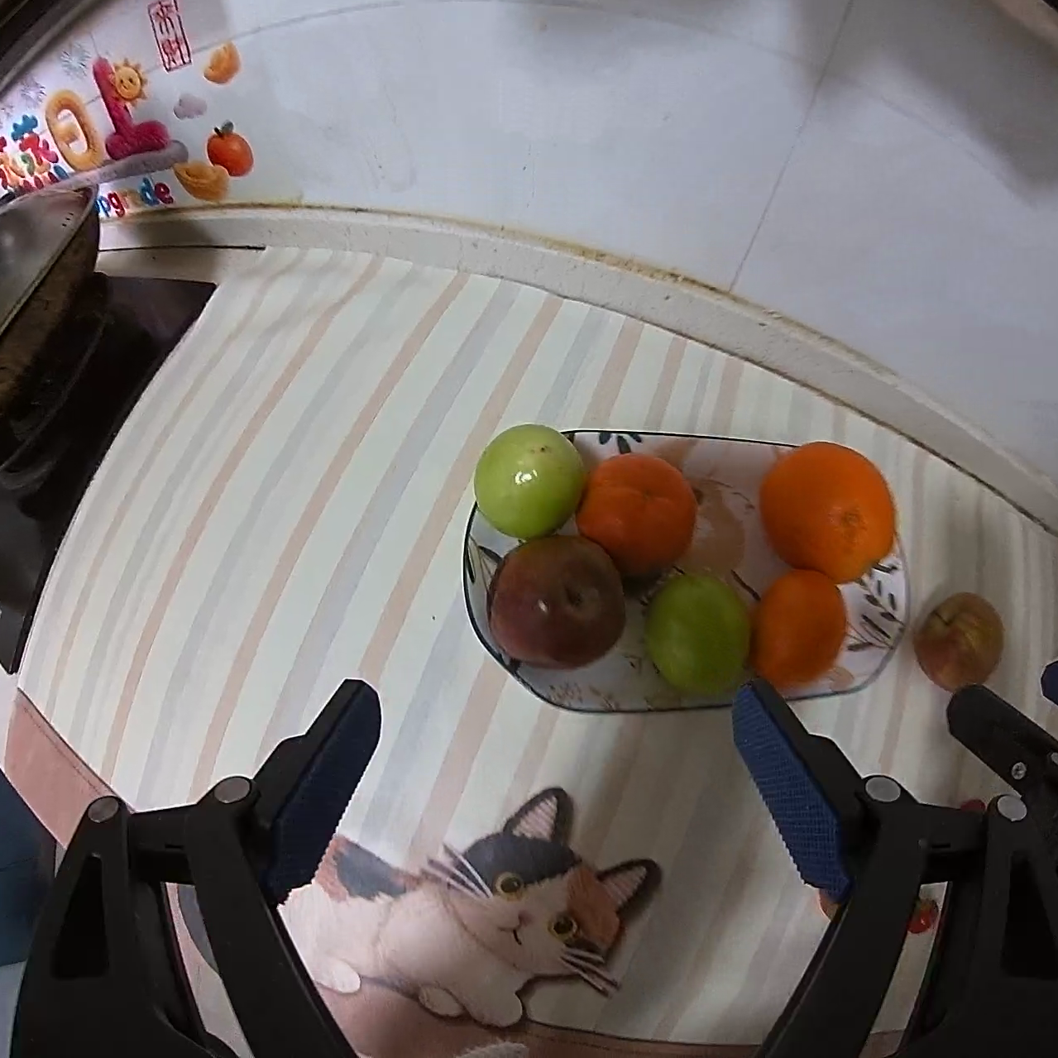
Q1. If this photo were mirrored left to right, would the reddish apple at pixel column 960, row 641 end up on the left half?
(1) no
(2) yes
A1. 2

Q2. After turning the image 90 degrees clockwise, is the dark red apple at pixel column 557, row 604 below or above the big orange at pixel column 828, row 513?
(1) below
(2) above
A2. 2

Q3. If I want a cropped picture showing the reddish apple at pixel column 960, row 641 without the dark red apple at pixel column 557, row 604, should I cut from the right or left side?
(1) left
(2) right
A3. 1

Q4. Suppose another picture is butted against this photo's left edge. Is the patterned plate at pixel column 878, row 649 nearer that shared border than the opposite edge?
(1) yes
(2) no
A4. 2

